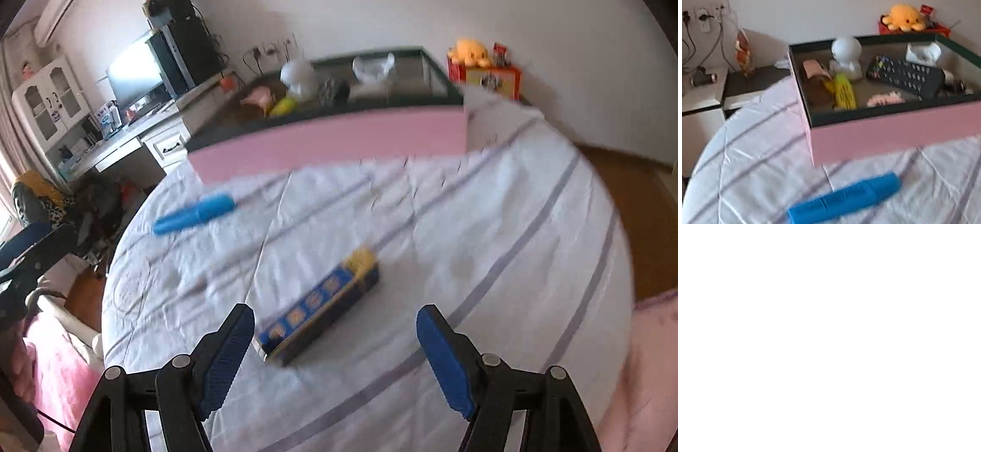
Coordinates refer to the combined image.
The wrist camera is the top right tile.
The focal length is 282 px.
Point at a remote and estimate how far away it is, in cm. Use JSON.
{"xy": [905, 76], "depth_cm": 34.6}
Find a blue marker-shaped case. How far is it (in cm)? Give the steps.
Location: (844, 200)
Edges: (840, 188), (849, 214)
Apparent size = √((849 - 840)² + (214 - 188)²) = 28 px
Real size ≈ 2.4 cm
Distance from the camera = focal length · real size / apparent size = 282 · 2.4 / 28 = 24.2 cm
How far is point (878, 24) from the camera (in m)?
1.309
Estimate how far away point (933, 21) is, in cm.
131.1
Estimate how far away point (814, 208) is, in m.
0.228
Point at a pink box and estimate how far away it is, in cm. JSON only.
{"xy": [912, 126], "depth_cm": 27.0}
